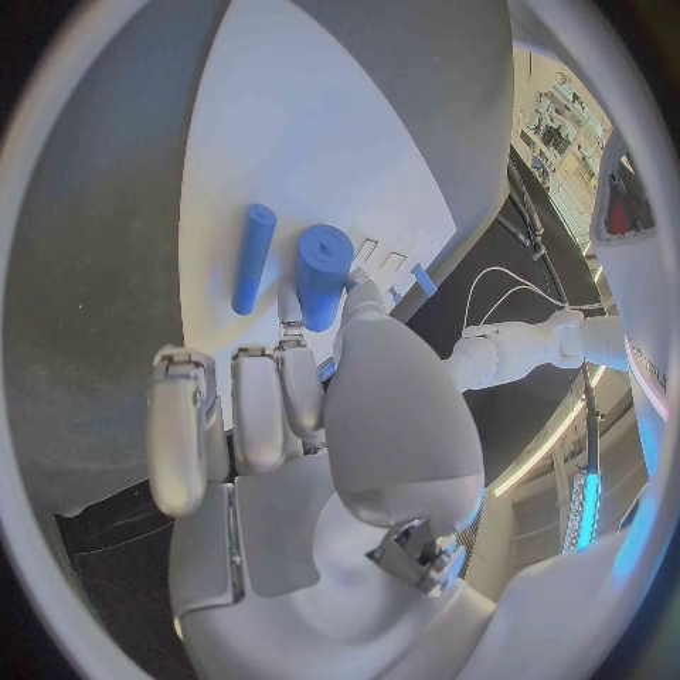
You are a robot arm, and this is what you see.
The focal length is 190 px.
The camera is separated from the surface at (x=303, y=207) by 3.6 inches.
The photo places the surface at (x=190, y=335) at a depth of 4.1 inches.
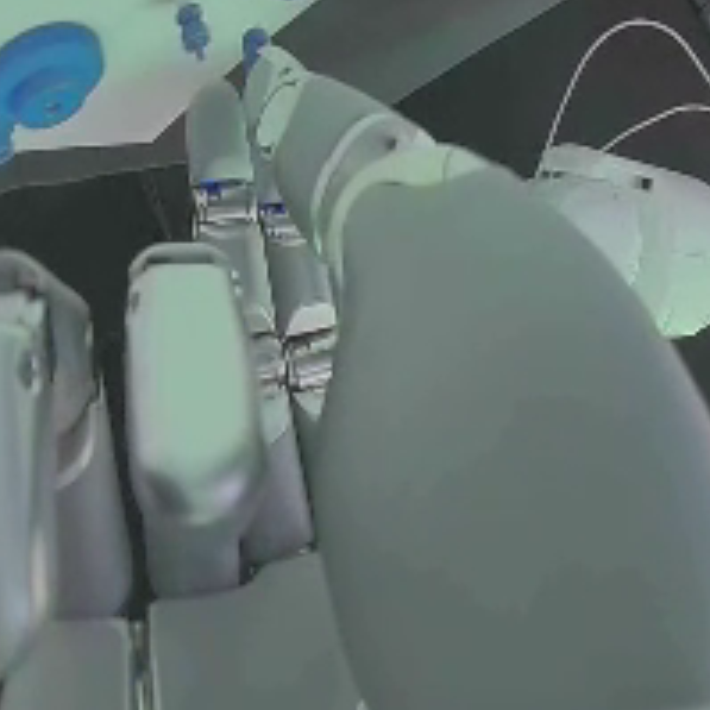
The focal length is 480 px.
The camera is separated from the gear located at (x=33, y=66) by 6.9 inches.
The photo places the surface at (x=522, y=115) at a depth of 23.3 inches.
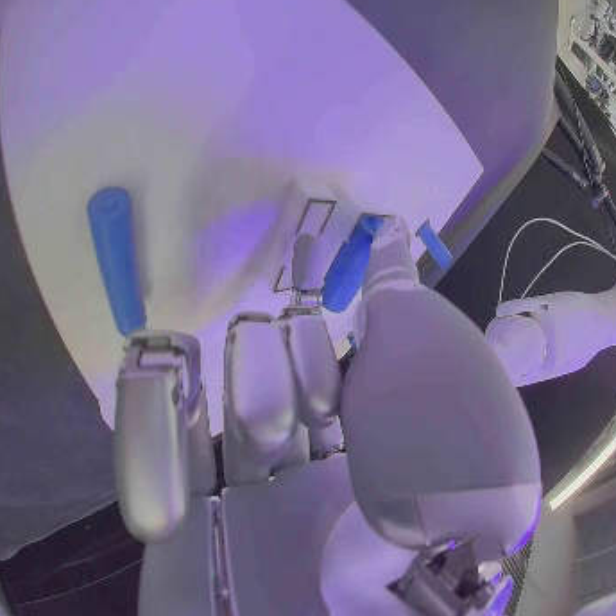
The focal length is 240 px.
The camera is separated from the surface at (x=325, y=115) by 3.5 inches.
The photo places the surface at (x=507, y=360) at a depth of 10.4 inches.
